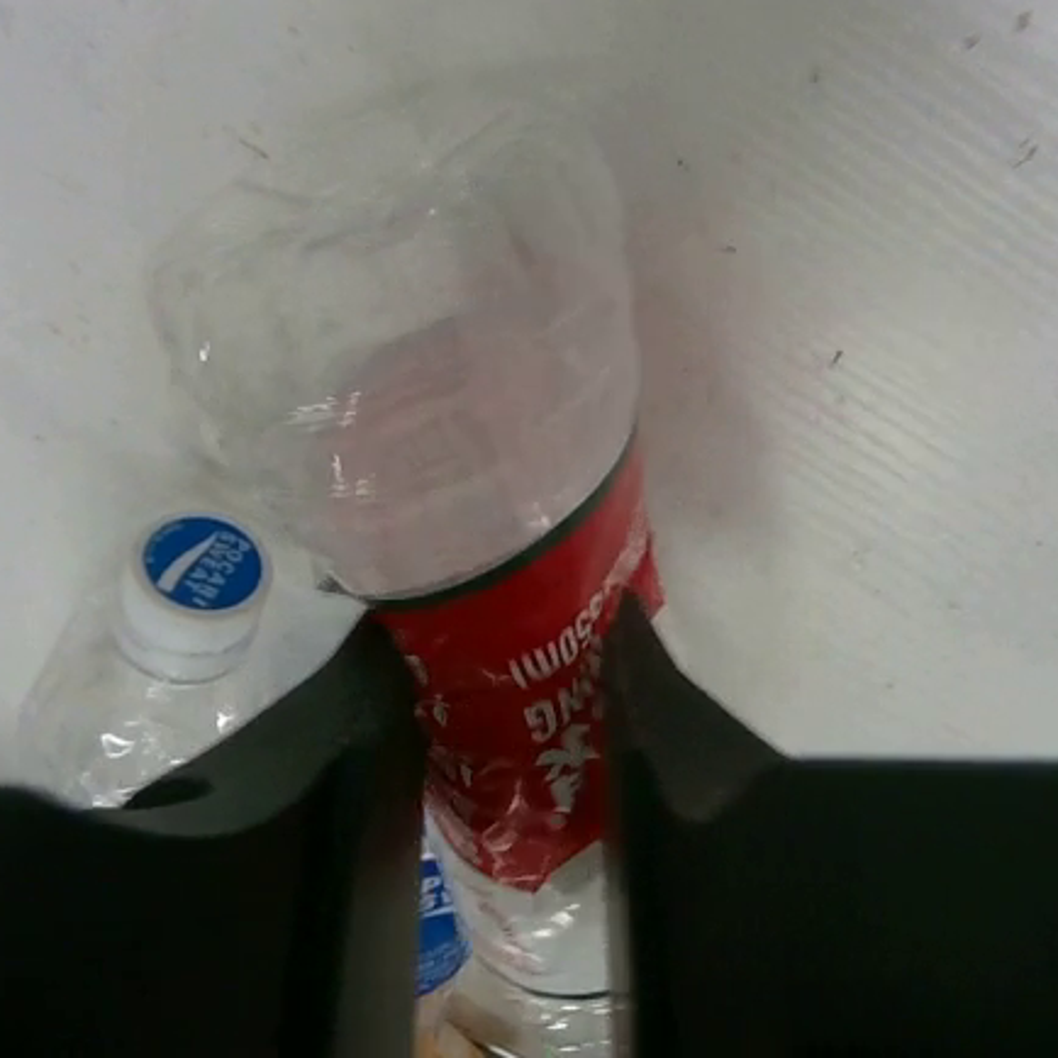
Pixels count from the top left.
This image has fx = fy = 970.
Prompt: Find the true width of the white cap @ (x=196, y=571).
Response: About 0.03 metres

